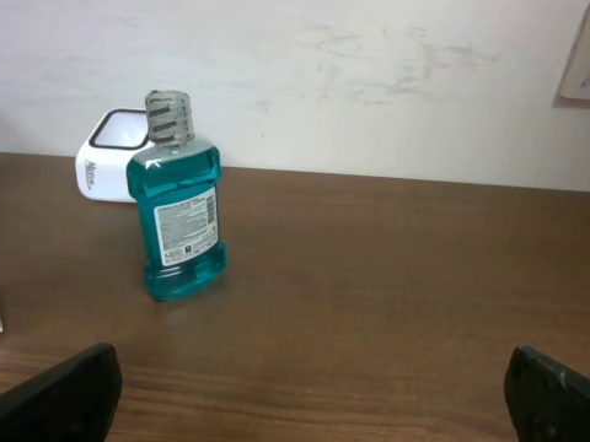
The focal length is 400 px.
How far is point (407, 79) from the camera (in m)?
0.57
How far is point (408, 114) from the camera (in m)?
0.59
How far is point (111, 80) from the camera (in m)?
0.58
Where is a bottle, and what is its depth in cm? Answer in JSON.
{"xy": [173, 171], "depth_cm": 30.5}
